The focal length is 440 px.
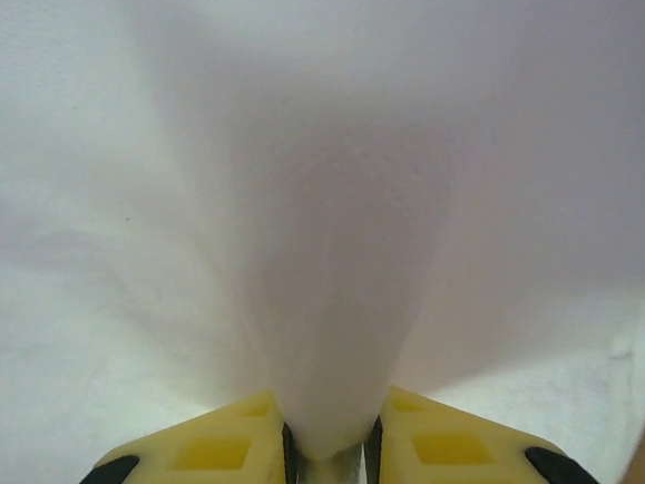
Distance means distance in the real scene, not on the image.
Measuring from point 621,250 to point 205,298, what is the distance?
9.8 centimetres

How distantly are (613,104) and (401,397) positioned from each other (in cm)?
7.2

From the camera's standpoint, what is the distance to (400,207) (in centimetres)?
9.8

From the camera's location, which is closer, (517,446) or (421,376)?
(517,446)

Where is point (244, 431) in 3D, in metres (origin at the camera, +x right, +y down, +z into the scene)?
(-0.013, 0.031, 0.072)

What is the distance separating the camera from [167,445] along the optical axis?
6.7 cm

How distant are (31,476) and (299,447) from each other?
7.6 centimetres

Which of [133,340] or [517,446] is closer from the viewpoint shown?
[517,446]

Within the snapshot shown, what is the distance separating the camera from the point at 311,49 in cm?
9.1

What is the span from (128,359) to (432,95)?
92 millimetres

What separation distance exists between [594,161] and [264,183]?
7.2 centimetres

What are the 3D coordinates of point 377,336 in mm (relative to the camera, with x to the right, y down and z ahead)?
(13, 22, 104)

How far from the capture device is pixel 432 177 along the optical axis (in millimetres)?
97

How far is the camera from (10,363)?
0.10 metres

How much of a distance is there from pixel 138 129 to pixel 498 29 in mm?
78

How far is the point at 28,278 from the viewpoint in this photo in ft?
0.32

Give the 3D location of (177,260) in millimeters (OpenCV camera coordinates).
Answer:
(-33, 4, 100)

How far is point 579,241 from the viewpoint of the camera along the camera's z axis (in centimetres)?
9.9

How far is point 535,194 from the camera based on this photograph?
0.10 meters

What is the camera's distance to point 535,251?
3.94 inches

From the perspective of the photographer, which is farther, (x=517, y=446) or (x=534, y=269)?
(x=534, y=269)
